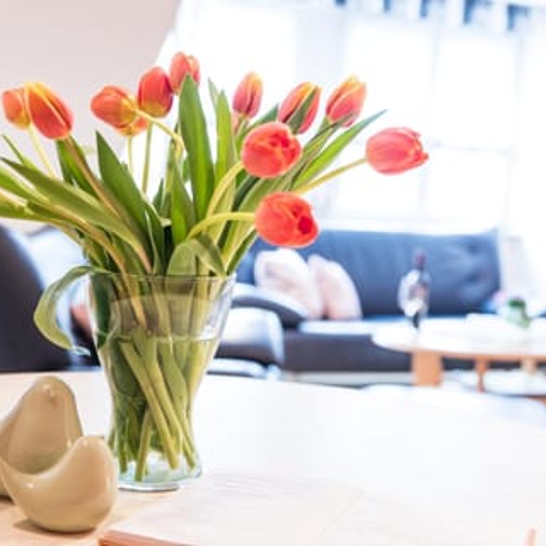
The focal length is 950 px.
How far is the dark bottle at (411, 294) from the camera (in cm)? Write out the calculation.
Endpoints: (419, 250), (416, 329)
Physical size ≈ 34.2 cm
Size in pixels = √((419 − 416)² + (329 − 250)²) = 79 px
Distance = focal length × physical size / size in pixels = 950 × 34.2 / 79 = 411.3 cm
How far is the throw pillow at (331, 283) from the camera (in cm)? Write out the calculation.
Endpoints: (320, 255), (341, 320)
Physical size ≈ 35.3 cm
Size in pixels = √((341 − 320)² + (320 − 255)²) = 68 px
Distance = focal length × physical size / size in pixels = 950 × 35.3 / 68 = 493.2 cm
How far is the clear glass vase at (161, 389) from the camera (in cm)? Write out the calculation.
Endpoints: (161, 276), (161, 491)
Physical size ≈ 20.2 cm
Size in pixels = 491 − 276 = 215 px
Distance = focal length × physical size / size in pixels = 950 × 20.2 / 215 = 89.3 cm
